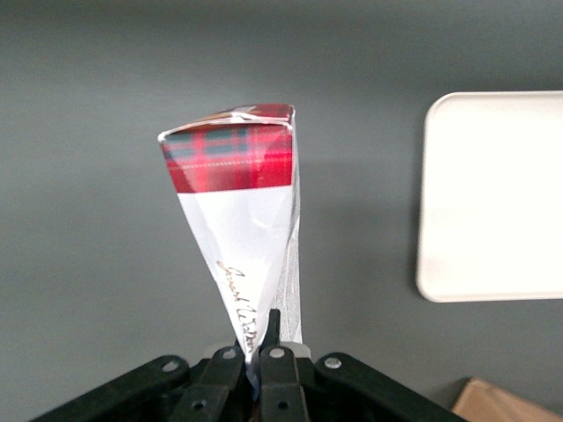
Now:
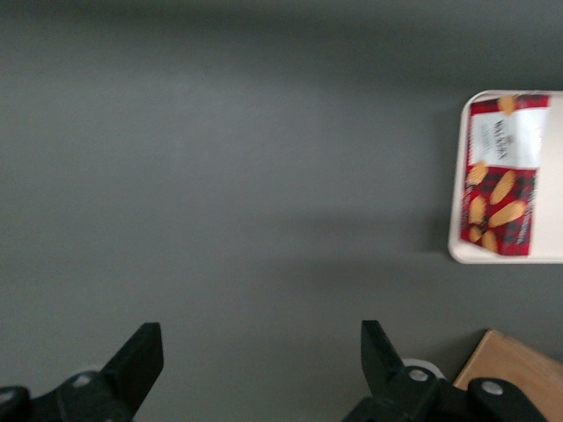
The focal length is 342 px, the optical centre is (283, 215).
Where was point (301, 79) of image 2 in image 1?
[224, 84]
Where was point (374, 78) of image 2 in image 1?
[314, 81]
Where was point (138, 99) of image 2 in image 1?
[22, 115]
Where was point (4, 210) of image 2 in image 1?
out of view
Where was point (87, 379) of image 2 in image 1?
on the gripper
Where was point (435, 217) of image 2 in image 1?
[399, 247]
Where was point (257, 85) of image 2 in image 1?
[169, 94]
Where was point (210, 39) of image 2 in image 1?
[107, 38]
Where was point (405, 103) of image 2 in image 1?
[356, 110]
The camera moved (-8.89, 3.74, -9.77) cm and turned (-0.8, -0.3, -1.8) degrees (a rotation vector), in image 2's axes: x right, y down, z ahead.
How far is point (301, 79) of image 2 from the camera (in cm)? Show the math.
Match in image 1: (224, 84)
Lens distortion: small
With the camera's turn undone = (224, 84) rotated by (0.8, 0.3, 1.8) degrees = (230, 77)
Shift in x = 230 - 301 = -71 px
Pixels from centre = 230 - 283 = -53 px
Depth = (focal length * move right - pixels from centre * move ahead) / shift = (342 * (-8.89) - (-53) * (-9.77)) / (-71) = (-3040.38 - 517.81) / (-71) = -3558.19 / (-71) = 50.1 cm
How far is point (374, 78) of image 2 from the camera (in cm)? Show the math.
Match in image 1: (314, 81)
Lens distortion: small
With the camera's turn undone = (314, 81) rotated by (0.8, 0.3, 1.8) degrees = (320, 76)
Shift in x = 320 - 374 = -54 px
Pixels from centre = 320 - 283 = 37 px
Depth = (focal length * move right - pixels from centre * move ahead) / shift = (342 * (-8.89) - 37 * (-9.77)) / (-54) = (-3040.38 - (-361.49)) / (-54) = -2678.89 / (-54) = 49.6 cm
